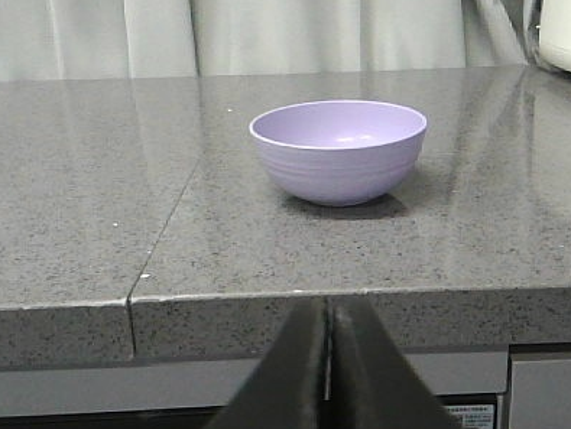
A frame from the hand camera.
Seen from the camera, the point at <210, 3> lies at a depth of 1001 mm.
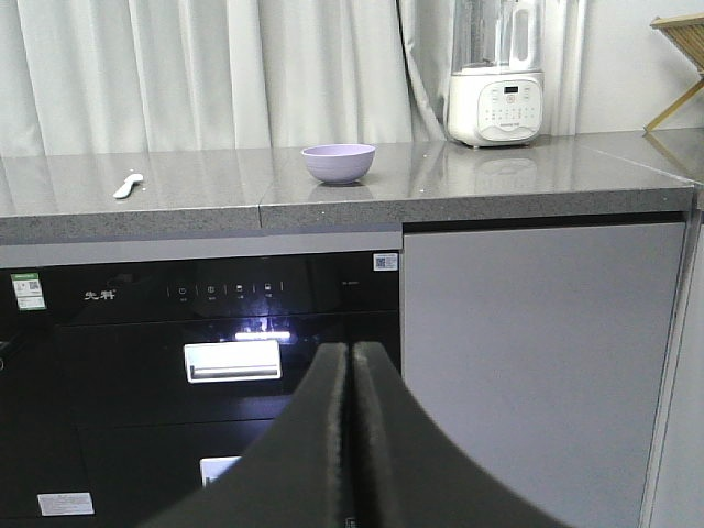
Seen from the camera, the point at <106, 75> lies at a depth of 1407 mm.
